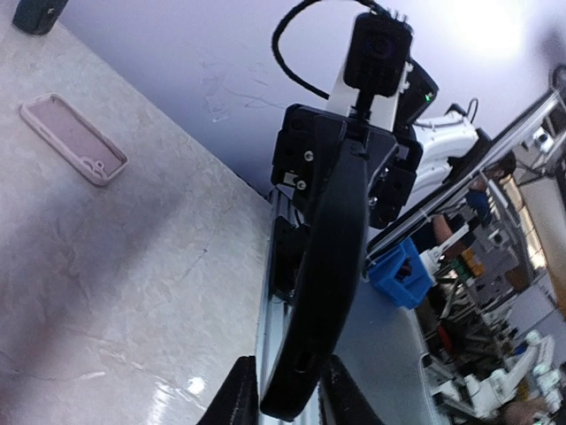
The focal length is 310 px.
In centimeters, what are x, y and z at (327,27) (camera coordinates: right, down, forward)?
(8.4, -35.5, 52.1)

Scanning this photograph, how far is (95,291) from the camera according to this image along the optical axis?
0.232m

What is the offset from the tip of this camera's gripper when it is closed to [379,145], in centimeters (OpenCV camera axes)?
(5.5, -9.0, 8.2)

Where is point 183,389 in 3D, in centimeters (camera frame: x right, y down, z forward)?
(-8.7, 15.3, 23.3)

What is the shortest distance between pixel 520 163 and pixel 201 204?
0.726m

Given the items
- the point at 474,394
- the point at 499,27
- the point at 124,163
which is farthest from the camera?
the point at 474,394

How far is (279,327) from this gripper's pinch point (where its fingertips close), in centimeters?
31.0

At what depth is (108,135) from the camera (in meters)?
0.372

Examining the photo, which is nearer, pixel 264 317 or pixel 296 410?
pixel 296 410

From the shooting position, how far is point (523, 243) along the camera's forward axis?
21.13 inches

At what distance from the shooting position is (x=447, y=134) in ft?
1.256

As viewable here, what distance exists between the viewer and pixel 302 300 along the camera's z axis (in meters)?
0.061

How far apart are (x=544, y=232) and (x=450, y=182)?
4592mm

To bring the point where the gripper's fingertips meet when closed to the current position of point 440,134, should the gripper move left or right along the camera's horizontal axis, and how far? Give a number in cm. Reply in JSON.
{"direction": "right", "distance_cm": 21.1}

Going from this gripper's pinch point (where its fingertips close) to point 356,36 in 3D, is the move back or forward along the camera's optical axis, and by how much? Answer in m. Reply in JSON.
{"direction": "forward", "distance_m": 0.060}

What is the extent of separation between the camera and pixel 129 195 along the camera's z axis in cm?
33.9

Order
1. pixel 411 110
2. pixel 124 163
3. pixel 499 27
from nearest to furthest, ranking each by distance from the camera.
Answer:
pixel 411 110
pixel 124 163
pixel 499 27

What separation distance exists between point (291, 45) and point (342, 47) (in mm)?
99

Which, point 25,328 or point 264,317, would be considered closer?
point 25,328

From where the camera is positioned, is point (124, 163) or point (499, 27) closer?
point (124, 163)

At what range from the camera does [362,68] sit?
16.8cm

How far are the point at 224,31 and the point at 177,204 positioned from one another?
1.202 feet

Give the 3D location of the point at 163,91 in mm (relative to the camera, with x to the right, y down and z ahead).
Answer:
(-252, -253, 588)

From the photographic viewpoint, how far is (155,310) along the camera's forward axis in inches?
10.59

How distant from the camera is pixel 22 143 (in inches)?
9.68

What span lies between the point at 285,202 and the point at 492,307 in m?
3.359

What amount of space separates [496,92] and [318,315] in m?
0.752
